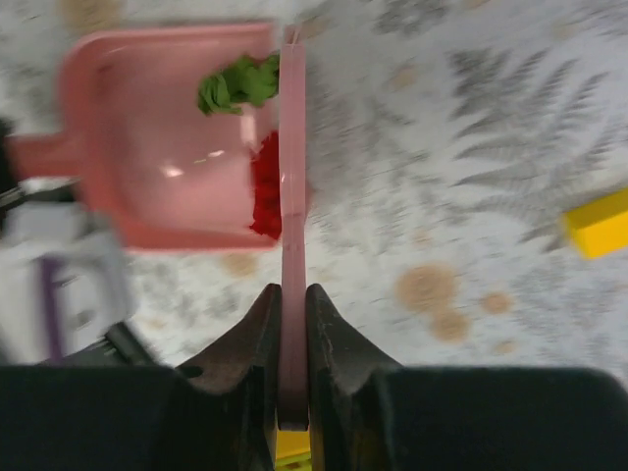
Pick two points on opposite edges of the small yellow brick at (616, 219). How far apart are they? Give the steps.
True size ≈ 3.4 cm
Opposite edges: (607, 195), (627, 245)
Size in the image = √((627 - 607)² + (245 - 195)²) = 54 px
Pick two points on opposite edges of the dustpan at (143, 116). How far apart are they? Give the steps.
True size ≈ 14.5 cm
Opposite edges: (143, 28), (144, 250)
Size in the image = √((144 - 143)² + (250 - 28)²) = 222 px
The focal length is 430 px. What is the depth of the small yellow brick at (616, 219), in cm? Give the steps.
Depth = focal length · true size / size in the image = 430 · 3.4 / 54 = 27.1 cm
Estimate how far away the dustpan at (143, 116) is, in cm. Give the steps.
Depth = focal length · true size / size in the image = 430 · 14.5 / 222 = 28.1 cm
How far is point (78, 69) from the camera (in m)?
0.26
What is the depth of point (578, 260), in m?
0.30
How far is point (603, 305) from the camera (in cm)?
31.4
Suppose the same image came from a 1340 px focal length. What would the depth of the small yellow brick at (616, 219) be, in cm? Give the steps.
Depth = focal length · true size / size in the image = 1340 · 3.4 / 54 = 84.4 cm
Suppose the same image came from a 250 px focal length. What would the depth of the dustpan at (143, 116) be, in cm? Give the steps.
Depth = focal length · true size / size in the image = 250 · 14.5 / 222 = 16.3 cm
